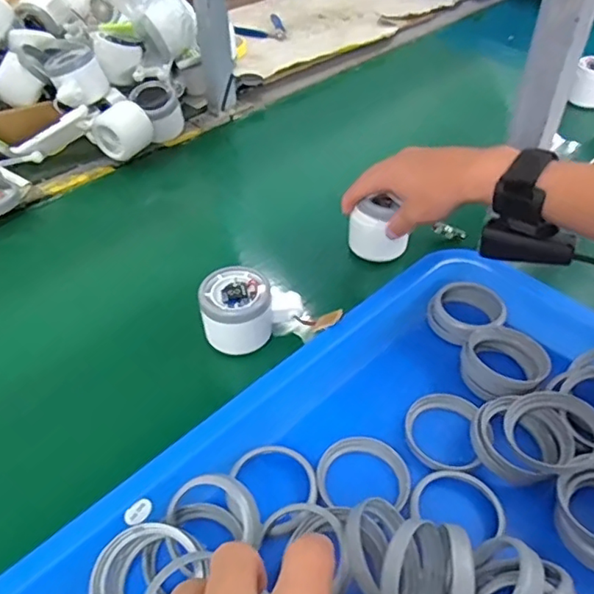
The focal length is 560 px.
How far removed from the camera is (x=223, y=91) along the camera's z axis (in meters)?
0.756

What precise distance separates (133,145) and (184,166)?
3.57 inches

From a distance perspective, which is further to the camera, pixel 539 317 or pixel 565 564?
pixel 539 317

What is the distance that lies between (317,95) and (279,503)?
684 mm

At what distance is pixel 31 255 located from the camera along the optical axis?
667 millimetres

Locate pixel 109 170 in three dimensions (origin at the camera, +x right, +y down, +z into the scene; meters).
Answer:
(-0.229, -0.154, 0.686)

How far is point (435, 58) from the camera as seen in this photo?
41.99 inches

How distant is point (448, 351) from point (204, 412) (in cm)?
42.8

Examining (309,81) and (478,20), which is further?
(478,20)

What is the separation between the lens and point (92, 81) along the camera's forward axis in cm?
68.4

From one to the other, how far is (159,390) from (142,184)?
0.275 m

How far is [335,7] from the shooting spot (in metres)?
1.094

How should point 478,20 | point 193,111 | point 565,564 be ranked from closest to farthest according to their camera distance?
point 565,564 → point 193,111 → point 478,20

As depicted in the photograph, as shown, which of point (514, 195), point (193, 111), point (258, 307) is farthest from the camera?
point (193, 111)

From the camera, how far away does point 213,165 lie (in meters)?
0.784

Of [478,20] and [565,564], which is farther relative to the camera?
[478,20]

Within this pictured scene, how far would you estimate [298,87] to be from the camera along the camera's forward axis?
853 millimetres

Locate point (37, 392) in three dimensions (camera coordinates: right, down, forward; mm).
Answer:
(-325, 120, 704)

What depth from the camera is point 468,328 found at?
448 mm

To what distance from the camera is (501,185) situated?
0.403 m

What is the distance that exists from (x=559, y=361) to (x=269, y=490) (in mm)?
259

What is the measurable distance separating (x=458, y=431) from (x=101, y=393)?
0.500 m

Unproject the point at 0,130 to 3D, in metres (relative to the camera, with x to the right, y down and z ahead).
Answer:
(-0.359, -0.202, 0.682)
